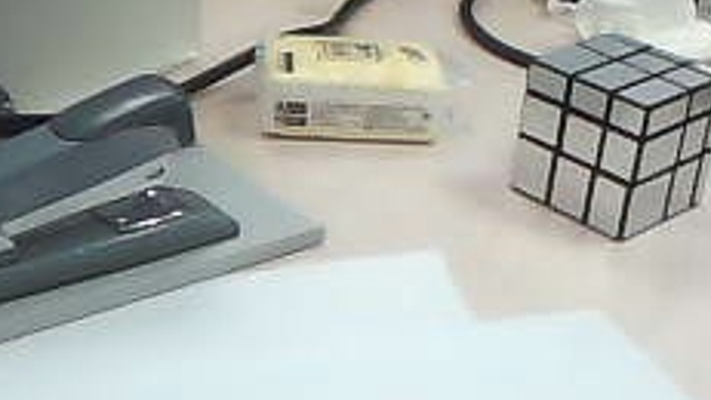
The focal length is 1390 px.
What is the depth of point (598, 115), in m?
0.531
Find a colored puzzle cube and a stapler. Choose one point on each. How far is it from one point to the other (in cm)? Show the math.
Colored puzzle cube: at (614, 146), depth ≈ 53.0 cm
Stapler: at (66, 201), depth ≈ 46.1 cm
Difference across the image ≈ 19.3 cm
Depth difference = 53.0 - 46.1 = 6.9 cm
Distance = sqrt(difference across the image^2 + depth difference^2) = sqrt(19.3^2 + 6.9^2) = 20.5 cm
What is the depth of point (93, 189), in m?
0.466
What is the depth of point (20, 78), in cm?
56.4
